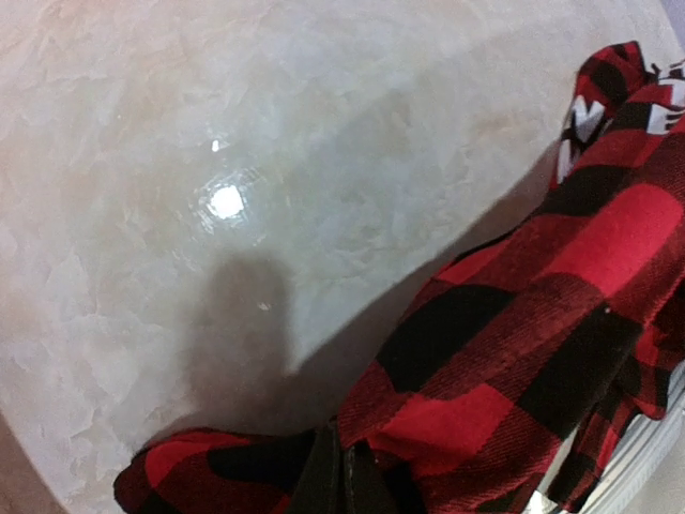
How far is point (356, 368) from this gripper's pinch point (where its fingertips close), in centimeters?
8.6

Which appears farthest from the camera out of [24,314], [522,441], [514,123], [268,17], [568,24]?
[568,24]

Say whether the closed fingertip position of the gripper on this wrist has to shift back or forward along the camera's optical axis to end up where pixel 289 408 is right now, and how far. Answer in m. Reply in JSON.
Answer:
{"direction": "forward", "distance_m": 0.076}

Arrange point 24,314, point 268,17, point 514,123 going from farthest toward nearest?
point 514,123 > point 268,17 > point 24,314

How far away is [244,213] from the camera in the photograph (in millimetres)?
163

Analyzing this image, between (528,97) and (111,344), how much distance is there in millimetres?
286

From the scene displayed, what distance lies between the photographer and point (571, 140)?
0.709ft

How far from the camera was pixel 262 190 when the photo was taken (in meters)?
0.165

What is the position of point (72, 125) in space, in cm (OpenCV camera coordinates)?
(-13.0, -6.1, 13.8)

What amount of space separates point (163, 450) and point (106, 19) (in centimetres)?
21.9

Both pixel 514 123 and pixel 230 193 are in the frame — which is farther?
pixel 514 123

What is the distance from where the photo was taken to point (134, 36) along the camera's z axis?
0.474 ft

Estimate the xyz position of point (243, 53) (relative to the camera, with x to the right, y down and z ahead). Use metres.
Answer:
(-0.048, -0.100, 0.161)

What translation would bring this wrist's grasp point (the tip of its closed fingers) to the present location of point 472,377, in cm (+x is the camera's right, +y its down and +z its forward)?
(3.3, -2.0, -0.7)

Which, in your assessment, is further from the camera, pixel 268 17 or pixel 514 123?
pixel 514 123

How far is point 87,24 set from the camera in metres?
0.136

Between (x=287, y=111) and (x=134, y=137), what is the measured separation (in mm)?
75

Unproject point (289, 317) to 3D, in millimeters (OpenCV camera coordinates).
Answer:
(-24, 31, 169)

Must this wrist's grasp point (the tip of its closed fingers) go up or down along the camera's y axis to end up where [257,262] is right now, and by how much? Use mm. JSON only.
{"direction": "up", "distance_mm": 47}

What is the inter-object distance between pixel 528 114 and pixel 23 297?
314mm

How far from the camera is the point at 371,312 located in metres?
0.180

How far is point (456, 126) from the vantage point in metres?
0.194

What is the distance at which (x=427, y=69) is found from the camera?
18.9 centimetres

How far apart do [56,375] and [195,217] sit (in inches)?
4.29

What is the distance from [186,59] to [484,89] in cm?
17.3

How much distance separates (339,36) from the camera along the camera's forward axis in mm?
174
